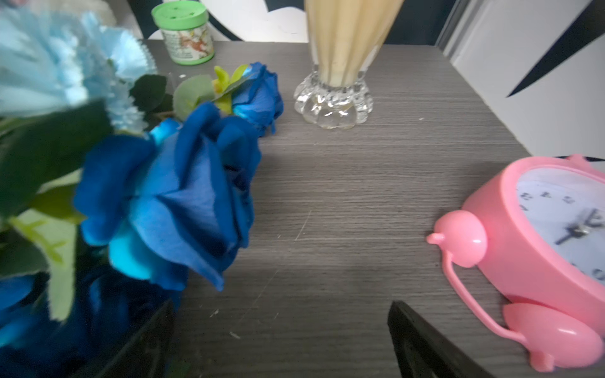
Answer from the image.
- What distance is the deep-blue rose at (162,198) from the camera at, in m?
- around 0.075 meters
- Relative to the gripper, where exactly is the pink alarm clock at (526,229): left/right, above/below, ahead/behind, in m?
- 0.134 meters to the right, 0.016 meters up, 0.037 meters forward
- If the hand keeps moving straight where it points, how far until the fingertips are level with the green-lidded jar at (179,17), in m?
- around 0.268 meters
- Align with the deep-blue rose at (162,198): left or right?
- left
- How far should the hand move laterally to line up with the green-lidded jar at (179,17), in m?
- 0.144 meters to the left
